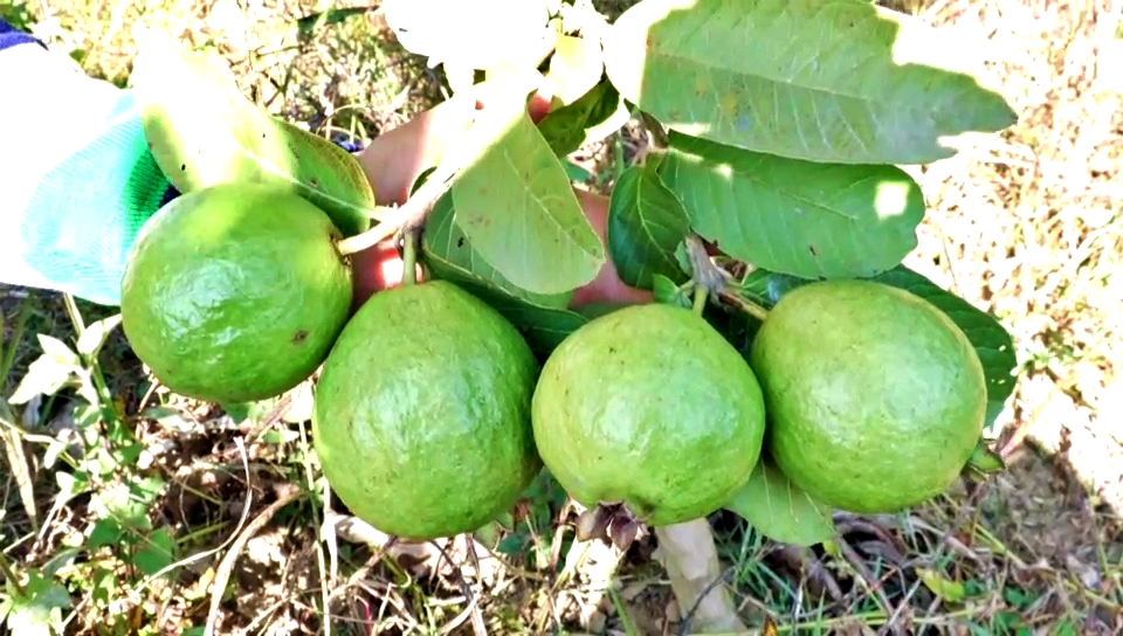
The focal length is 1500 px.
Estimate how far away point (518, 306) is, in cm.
50.9
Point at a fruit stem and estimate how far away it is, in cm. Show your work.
Location: (402, 214)
Opposite edges: (344, 255), (456, 172)
Span in the image = sqrt((456 - 344)**2 + (255 - 172)**2) = 139 px
Real span ~ 4.7 cm
Distance = focal length * real span / span in the image = 1500 * 4.7 / 139 = 50.7 cm
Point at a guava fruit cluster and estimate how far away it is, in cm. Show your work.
Location: (566, 410)
Opposite edges: (128, 323), (976, 440)
Span in the image = sqrt((976 - 128)**2 + (440 - 323)**2) = 856 px
Real span ~ 26.8 cm
Distance = focal length * real span / span in the image = 1500 * 26.8 / 856 = 47.0 cm
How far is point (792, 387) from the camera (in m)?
0.475
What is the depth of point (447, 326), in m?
0.479
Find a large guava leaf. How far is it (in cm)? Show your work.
Location: (937, 296)
Opposite edges: (755, 270), (1017, 357)
Span in the image = sqrt((1017 - 755)**2 + (357 - 270)**2) = 276 px
Real span ~ 9.7 cm
Distance = focal length * real span / span in the image = 1500 * 9.7 / 276 = 52.7 cm
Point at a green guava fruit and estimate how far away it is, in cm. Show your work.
Location: (427, 412)
Opposite edges: (425, 538), (427, 283)
Span in the image = sqrt((427 - 425)**2 + (538 - 283)**2) = 255 px
Real span ~ 8.0 cm
Distance = focal length * real span / span in the image = 1500 * 8.0 / 255 = 47.1 cm
